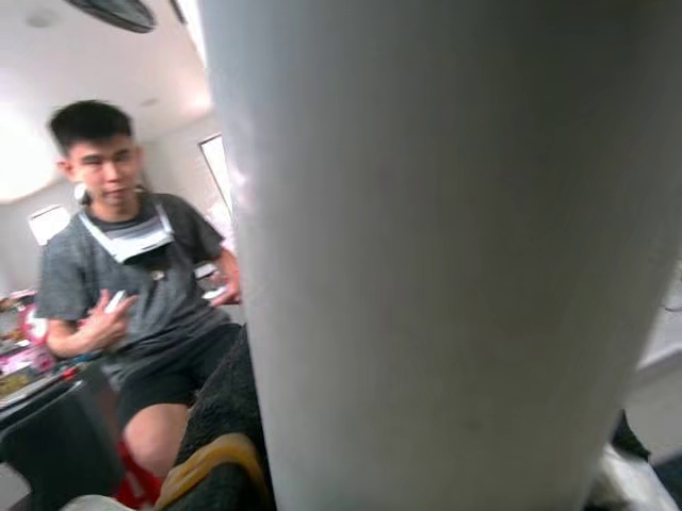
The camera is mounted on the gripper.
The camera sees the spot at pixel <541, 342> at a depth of 4.8 cm.
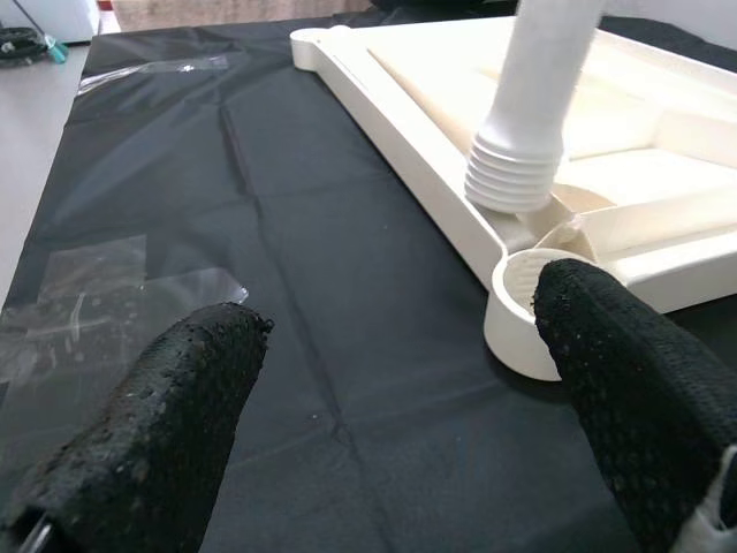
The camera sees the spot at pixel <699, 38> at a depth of 66.2 cm.
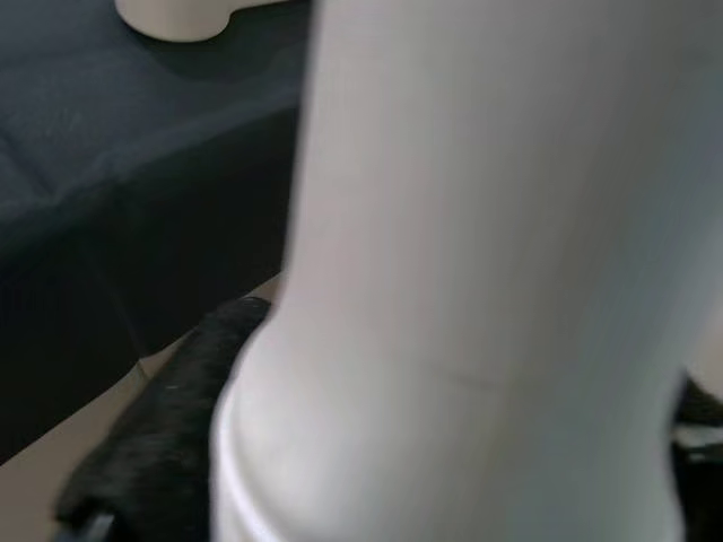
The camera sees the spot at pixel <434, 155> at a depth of 4.5 cm.
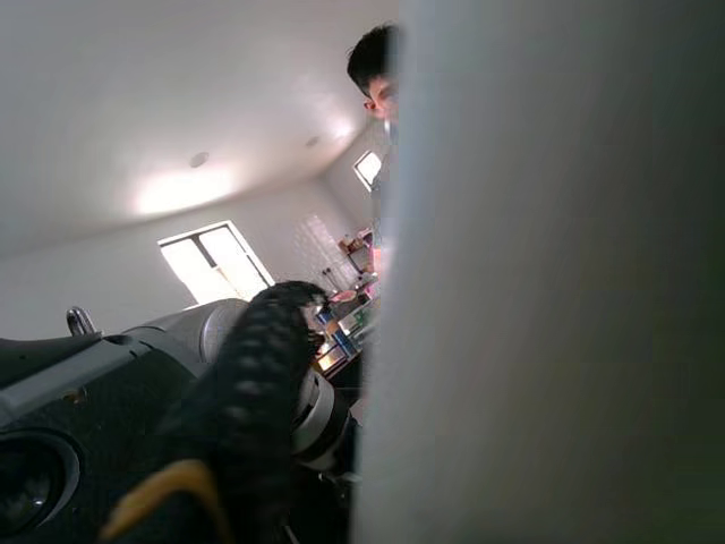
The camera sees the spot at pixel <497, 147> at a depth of 6.3 cm.
